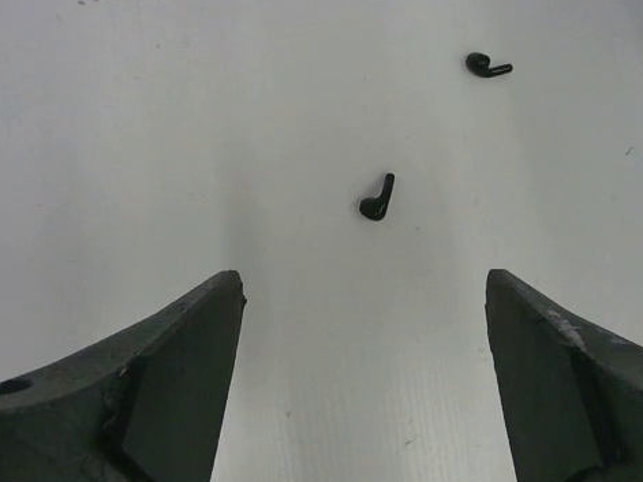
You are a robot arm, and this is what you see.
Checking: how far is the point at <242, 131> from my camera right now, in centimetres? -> around 31.7 cm
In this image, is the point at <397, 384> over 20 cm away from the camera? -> yes
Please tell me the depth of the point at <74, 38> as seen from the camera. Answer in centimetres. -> around 31.5 cm
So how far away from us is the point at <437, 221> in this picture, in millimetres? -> around 322 mm
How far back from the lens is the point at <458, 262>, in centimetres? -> around 31.9 cm
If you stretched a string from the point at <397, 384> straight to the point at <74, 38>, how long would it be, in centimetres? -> around 27.3 cm
